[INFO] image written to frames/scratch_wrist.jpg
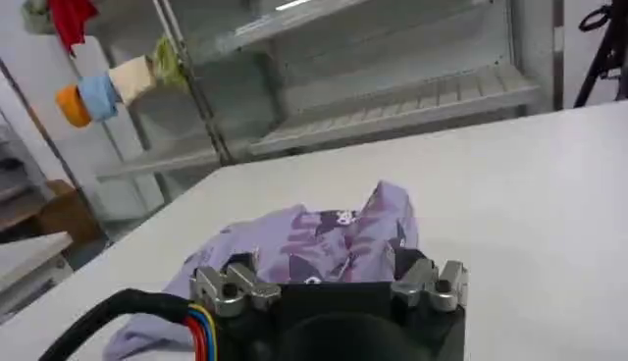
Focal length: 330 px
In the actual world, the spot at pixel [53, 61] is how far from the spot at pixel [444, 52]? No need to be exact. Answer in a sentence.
The spot at pixel [444, 52] lies at a distance from the spot at pixel [53, 61] of about 2.17 m.

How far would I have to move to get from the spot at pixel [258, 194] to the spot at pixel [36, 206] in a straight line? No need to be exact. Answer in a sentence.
The estimated distance from the spot at pixel [36, 206] to the spot at pixel [258, 194] is 2.77 m.

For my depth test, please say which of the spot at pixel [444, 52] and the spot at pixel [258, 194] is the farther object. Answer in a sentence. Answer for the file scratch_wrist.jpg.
Given the spot at pixel [444, 52] and the spot at pixel [258, 194], the farther one from the lens is the spot at pixel [444, 52].

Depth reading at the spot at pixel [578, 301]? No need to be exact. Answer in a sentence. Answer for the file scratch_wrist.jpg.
The estimated depth of the spot at pixel [578, 301] from the camera is 0.21 m.

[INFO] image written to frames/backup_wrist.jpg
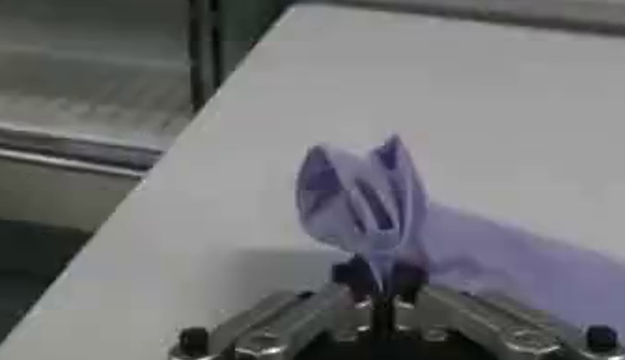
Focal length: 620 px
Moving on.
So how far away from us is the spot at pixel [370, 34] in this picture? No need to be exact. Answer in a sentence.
The distance from the camera to the spot at pixel [370, 34] is 0.59 m.

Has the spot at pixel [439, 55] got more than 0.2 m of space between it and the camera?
Yes.

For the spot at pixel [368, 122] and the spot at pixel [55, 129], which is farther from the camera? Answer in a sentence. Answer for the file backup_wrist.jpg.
Comparing how far the spot at pixel [368, 122] and the spot at pixel [55, 129] are from the camera, the farther is the spot at pixel [55, 129].

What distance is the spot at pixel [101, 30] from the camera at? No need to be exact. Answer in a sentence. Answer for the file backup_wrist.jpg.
Along the camera's viewing axis, the spot at pixel [101, 30] is 1.55 m out.

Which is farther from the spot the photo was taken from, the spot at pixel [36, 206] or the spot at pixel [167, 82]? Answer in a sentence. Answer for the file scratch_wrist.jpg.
In terms of distance to the camera, between the spot at pixel [36, 206] and the spot at pixel [167, 82] the larger belongs to the spot at pixel [36, 206].

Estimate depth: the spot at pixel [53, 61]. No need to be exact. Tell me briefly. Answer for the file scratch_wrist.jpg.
The spot at pixel [53, 61] sits 1.91 m from the camera.

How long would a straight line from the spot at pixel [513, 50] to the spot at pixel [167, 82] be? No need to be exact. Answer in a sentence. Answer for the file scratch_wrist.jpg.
distance from the spot at pixel [513, 50] to the spot at pixel [167, 82] is roughly 1.22 m

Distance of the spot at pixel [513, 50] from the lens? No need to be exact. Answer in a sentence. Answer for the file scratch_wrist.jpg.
The estimated depth of the spot at pixel [513, 50] from the camera is 1.08 m.

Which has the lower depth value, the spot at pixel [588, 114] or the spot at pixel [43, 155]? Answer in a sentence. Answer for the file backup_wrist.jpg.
Comparing how far the spot at pixel [588, 114] and the spot at pixel [43, 155] are from the camera, the nearer is the spot at pixel [588, 114].

